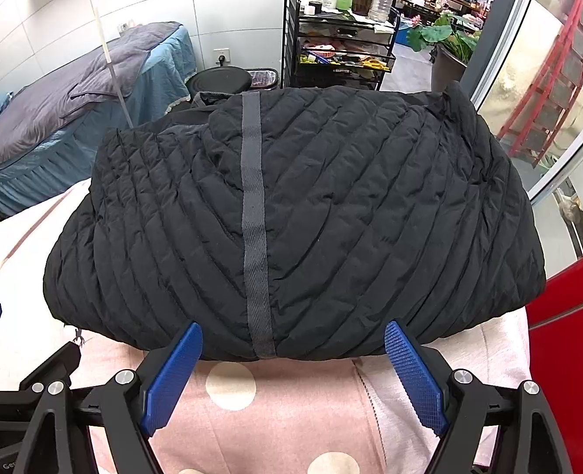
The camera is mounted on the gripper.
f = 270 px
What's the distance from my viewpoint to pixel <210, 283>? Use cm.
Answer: About 18.7 cm.
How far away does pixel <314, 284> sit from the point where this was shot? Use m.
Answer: About 0.181 m.
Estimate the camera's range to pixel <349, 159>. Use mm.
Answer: About 203 mm.
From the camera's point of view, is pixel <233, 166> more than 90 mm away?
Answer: Yes.
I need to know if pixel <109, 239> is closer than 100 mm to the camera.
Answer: No.
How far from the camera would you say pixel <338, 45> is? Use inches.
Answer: About 30.0 in.
